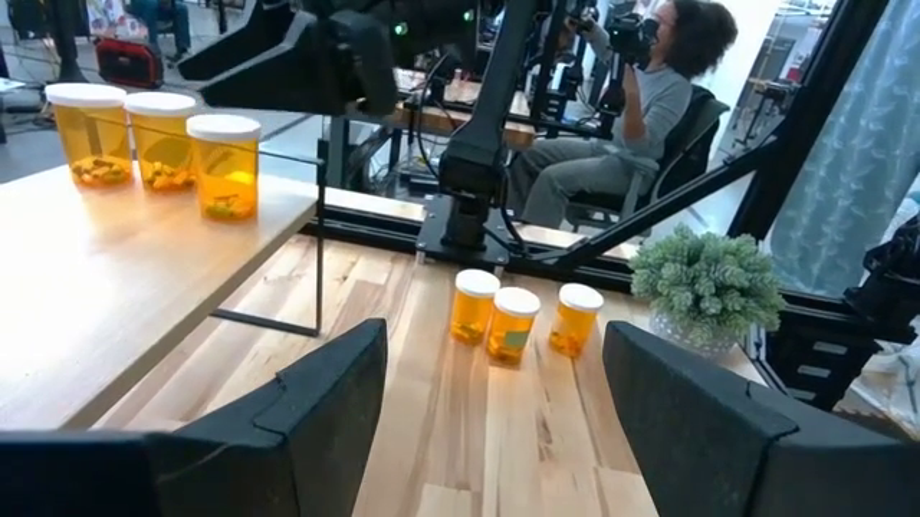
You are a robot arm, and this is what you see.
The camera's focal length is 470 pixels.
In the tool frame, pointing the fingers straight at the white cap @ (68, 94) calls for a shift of 28.9cm left and 5.6cm up.
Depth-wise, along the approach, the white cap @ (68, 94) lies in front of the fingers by 24.7cm.
